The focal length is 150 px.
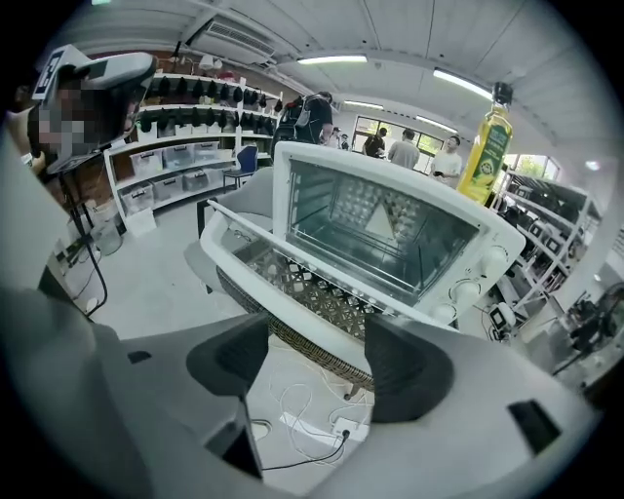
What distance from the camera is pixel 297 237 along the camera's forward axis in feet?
1.264

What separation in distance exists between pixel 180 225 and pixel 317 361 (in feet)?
7.093

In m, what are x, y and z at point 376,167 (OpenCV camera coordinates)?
(0.080, -0.100, 0.169)

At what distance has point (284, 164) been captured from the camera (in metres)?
0.241

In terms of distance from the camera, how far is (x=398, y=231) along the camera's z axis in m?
0.427

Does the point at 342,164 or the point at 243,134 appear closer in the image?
the point at 342,164

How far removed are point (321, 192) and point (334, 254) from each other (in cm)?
17.9

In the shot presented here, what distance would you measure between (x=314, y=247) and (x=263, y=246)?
6.38 inches

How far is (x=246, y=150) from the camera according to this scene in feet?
7.029

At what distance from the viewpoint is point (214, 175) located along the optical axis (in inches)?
81.25

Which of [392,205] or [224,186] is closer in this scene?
[392,205]

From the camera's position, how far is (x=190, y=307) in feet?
2.619

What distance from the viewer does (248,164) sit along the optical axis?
7.210ft

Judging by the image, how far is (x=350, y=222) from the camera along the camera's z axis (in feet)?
1.633

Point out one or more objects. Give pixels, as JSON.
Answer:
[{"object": "white power strip", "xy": [345, 426]}]

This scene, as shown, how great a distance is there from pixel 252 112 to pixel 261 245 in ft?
10.178

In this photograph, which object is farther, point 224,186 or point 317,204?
point 224,186

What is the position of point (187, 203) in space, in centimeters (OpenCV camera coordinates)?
(-208.6, -67.3, 192.8)
